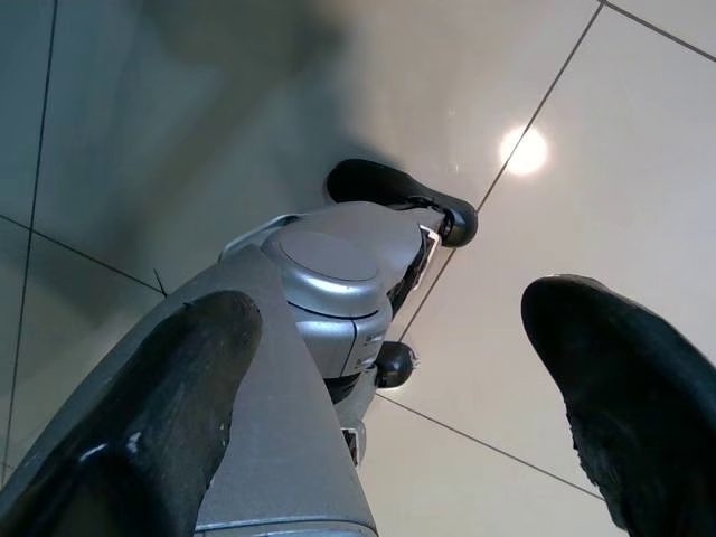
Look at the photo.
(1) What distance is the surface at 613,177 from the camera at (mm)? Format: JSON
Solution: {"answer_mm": 525}
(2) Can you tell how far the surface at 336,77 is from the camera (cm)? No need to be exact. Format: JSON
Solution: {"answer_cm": 52}
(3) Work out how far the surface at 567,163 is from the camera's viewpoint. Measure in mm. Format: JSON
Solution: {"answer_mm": 530}
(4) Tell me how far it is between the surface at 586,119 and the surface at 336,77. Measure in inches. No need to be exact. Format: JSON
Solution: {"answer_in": 11}
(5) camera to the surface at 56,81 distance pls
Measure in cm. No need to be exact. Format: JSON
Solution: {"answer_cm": 58}
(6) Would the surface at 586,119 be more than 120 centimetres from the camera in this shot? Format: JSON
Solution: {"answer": false}
